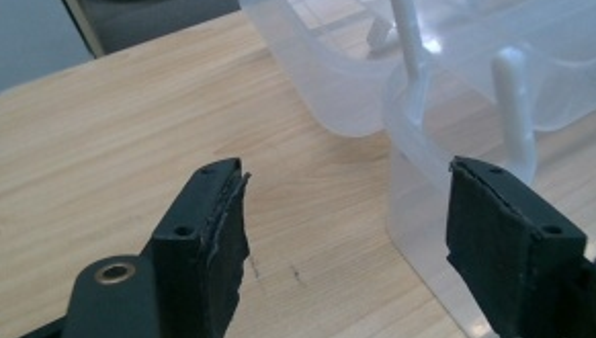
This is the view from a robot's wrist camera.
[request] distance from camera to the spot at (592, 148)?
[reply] around 30.0 centimeters
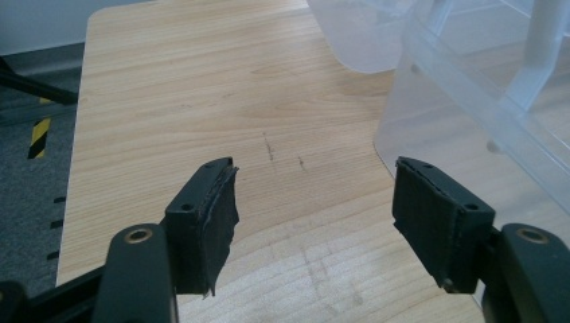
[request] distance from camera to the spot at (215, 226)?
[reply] around 7.9 centimeters
